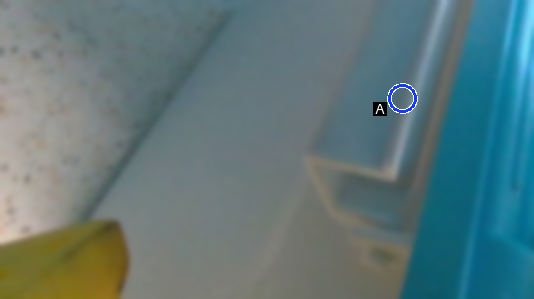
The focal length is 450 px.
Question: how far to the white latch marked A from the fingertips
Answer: 3.8 centimeters

